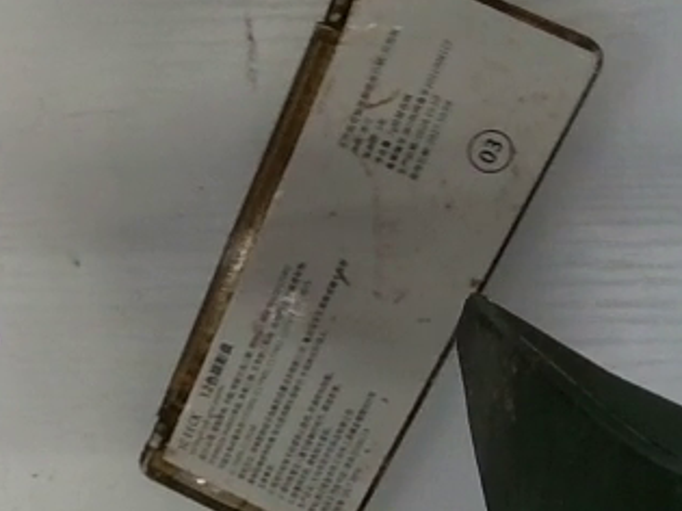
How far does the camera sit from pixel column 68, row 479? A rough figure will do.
Approximately 22 cm.
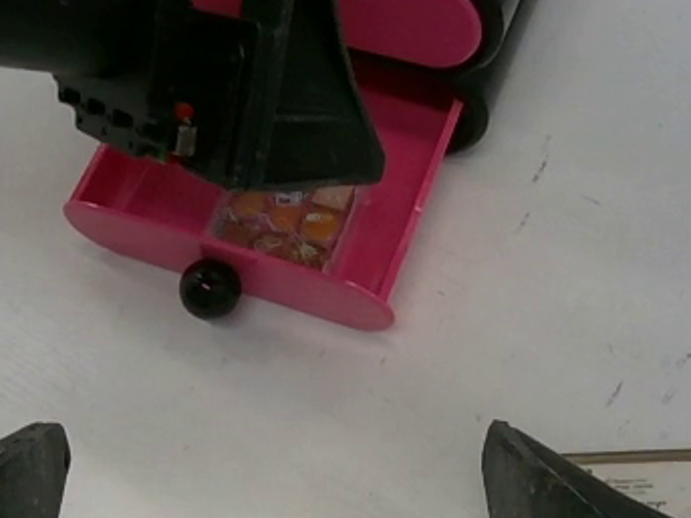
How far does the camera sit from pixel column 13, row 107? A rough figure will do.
Approximately 49 cm.
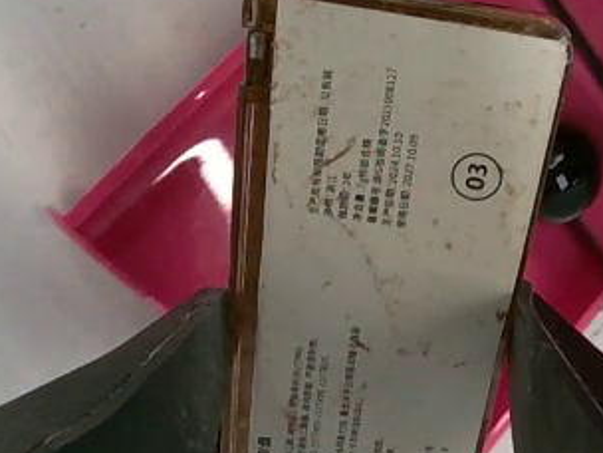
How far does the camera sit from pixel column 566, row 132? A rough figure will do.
Approximately 22 cm.
